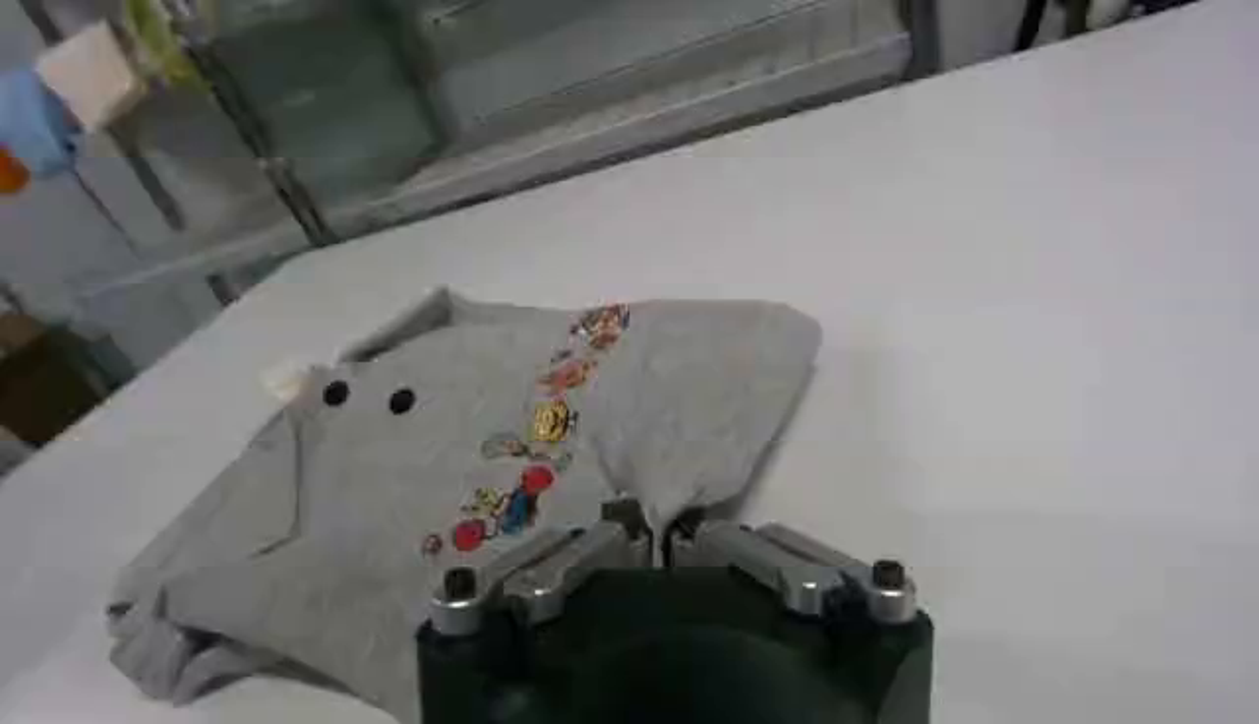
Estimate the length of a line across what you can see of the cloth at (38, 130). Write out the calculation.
Real size ≈ 19.0 cm
Endpoints: (38, 77), (38, 176)
Size in the image = 176 - 77 = 99 px
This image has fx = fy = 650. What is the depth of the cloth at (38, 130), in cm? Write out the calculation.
Distance from the camera = focal length * real size / size in the image = 650 * 19.0 / 99 = 124.7 cm
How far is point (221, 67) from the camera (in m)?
0.961
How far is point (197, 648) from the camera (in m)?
0.260
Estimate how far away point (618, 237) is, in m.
0.465
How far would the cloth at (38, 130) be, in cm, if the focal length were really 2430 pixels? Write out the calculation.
Distance from the camera = focal length * real size / size in the image = 2430 * 19.0 / 99 = 466.4 cm
